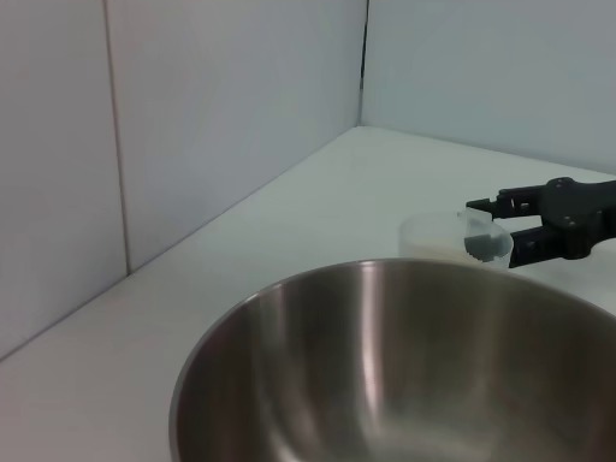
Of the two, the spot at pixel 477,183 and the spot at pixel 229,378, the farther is the spot at pixel 477,183.
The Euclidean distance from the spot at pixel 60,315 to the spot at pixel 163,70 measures 18 centimetres.
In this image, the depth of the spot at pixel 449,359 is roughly 41 centimetres.
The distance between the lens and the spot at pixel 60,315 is 49 centimetres.
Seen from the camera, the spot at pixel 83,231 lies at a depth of 49 centimetres.
